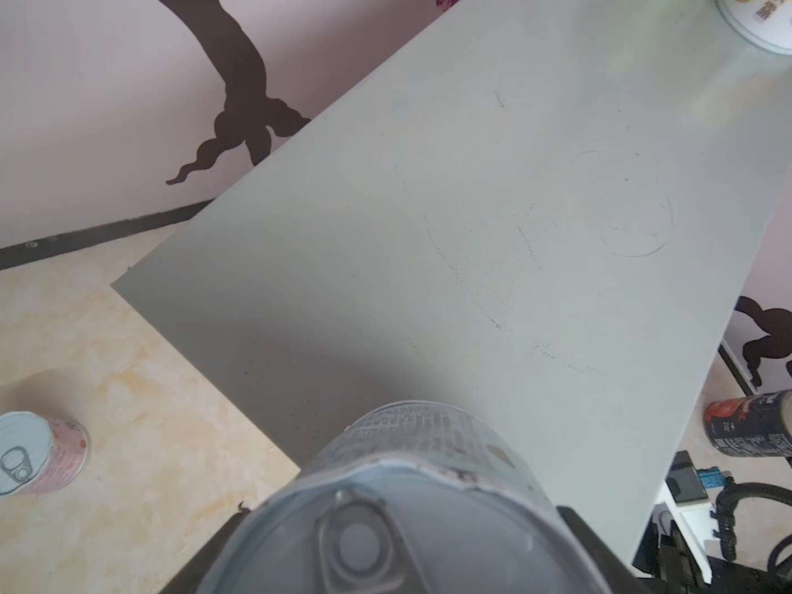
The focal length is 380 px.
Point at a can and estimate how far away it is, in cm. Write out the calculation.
Location: (777, 423)
Edge pixels: (771, 393), (772, 455)
Apparent size = √((772 − 771)² + (455 − 393)²) = 62 px
Physical size ≈ 7.4 cm
Distance = focal length × physical size / apparent size = 380 × 7.4 / 62 = 45.4 cm
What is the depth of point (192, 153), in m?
0.506
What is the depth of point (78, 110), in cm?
40.7
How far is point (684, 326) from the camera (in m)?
0.171
